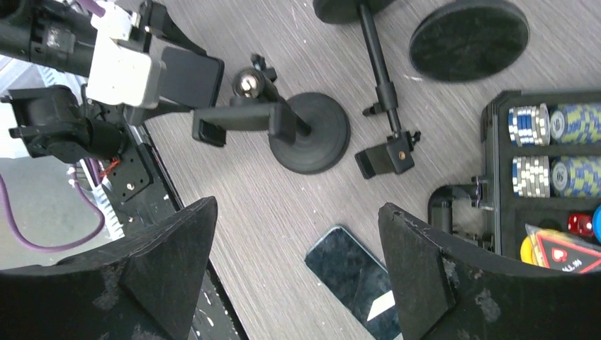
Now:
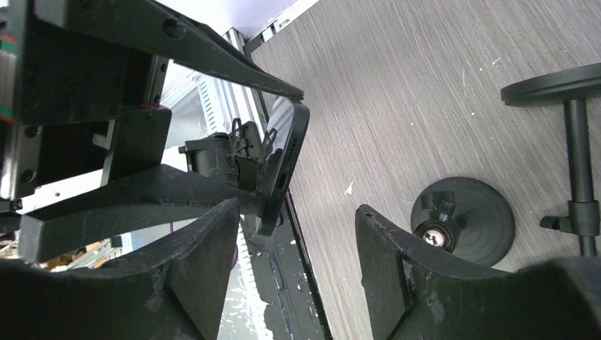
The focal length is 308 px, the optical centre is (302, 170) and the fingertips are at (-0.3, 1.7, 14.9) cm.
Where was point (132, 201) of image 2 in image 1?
out of view
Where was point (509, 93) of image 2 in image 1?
[319, 5]
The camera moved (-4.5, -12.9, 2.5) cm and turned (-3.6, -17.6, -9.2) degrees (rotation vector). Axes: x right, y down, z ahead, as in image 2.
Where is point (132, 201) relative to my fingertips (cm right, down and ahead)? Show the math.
Same point in image 1: out of view, so can't triangulate
Depth ~ 15.2 cm
Right of the camera = (x - centre x) * depth / focal length = (132 - 302) * 15.2 / 308 = -8.4 cm
Down from the camera = (y - centre y) * depth / focal length = (201 - 170) * 15.2 / 308 = 1.5 cm
Offset = (right, down, depth) - fingertips = (-8.4, 1.5, 15.2) - (-0.3, 1.7, 14.9) = (-8.1, -0.2, 0.3) cm
Would the fingertips close on that exact spot? no
